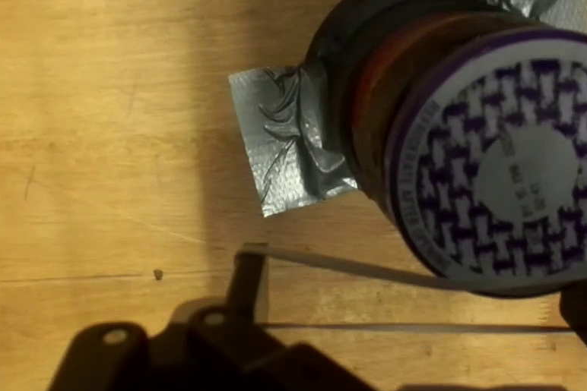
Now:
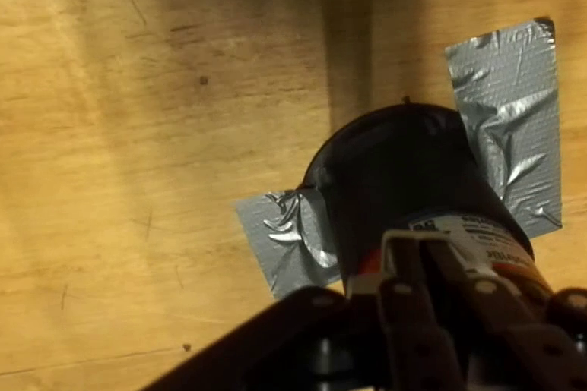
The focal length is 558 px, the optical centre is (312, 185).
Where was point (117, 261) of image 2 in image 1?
[93, 141]
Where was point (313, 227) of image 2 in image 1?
[314, 118]
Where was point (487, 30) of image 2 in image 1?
out of view
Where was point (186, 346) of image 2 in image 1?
[157, 273]
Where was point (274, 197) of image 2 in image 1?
[273, 74]
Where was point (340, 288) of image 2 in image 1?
[340, 201]
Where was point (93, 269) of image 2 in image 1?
[66, 149]
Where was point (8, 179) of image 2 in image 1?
out of view
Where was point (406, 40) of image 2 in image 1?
out of view
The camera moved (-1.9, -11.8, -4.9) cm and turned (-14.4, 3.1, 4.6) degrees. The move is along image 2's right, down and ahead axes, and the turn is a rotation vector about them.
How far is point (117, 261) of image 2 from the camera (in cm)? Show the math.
In image 1: (93, 141)
Lens distortion: small
With the camera's turn undone = (93, 141) rotated by (14.4, -3.1, -4.6) degrees = (36, 12)
Disparity in y = 12 − 261 = -249 px
Pixels from centre = 12 − 185 = -173 px
Depth = (focal length × move down − pixels from centre × move ahead) / disparity = (558 × (-11.8) − (-173) × (-4.9)) / (-249) = (-6584.4 − 847.7) / (-249) = -7432.1 / (-249) = 29.8 cm
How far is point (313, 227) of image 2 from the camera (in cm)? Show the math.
In image 1: (314, 118)
Lens distortion: small
With the camera's turn undone = (314, 118) rotated by (14.4, -3.1, -4.6) degrees = (271, -31)
Disparity in y = -31 − 227 = -258 px
Pixels from centre = -31 − 185 = -216 px
Depth = (focal length × move down − pixels from centre × move ahead) / disparity = (558 × (-11.8) − (-216) × (-4.9)) / (-258) = (-6584.4 − 1058.4) / (-258) = -7642.8 / (-258) = 29.6 cm
